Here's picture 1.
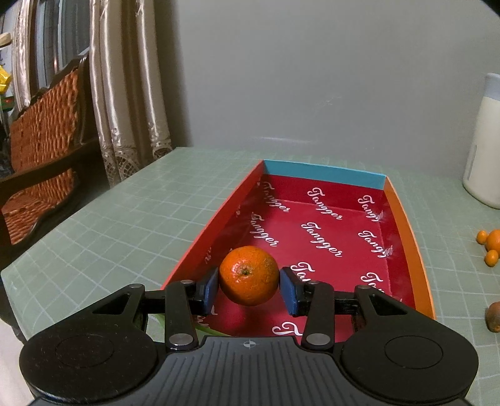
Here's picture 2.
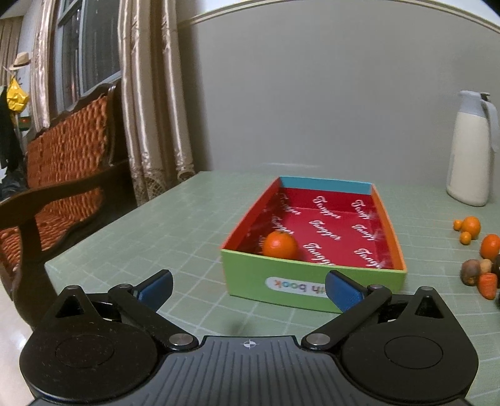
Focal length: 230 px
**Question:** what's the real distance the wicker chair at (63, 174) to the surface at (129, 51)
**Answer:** A string stretched from the wicker chair at (63, 174) to the surface at (129, 51) would measure 73 cm.

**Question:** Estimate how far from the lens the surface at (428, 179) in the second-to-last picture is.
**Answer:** Relative to the camera, the surface at (428, 179) in the second-to-last picture sits at a depth of 38 cm.

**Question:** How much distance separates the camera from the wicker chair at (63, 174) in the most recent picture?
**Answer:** The camera sees the wicker chair at (63, 174) in the most recent picture at a depth of 89 cm.

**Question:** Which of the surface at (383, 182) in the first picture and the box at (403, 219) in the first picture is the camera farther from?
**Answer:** Out of the surface at (383, 182) in the first picture and the box at (403, 219) in the first picture, the one further from the camera is the surface at (383, 182) in the first picture.

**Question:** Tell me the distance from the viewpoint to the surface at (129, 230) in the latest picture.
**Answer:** The scene depth at the surface at (129, 230) in the latest picture is 38 cm.

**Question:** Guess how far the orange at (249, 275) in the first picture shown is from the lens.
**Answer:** The camera sees the orange at (249, 275) in the first picture shown at a depth of 13 cm.

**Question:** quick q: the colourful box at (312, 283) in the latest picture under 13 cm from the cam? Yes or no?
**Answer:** No.

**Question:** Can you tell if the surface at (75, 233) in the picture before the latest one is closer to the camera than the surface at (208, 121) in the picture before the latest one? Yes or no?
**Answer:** Yes.

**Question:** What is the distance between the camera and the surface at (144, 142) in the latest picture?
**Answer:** The camera sees the surface at (144, 142) in the latest picture at a depth of 64 cm.

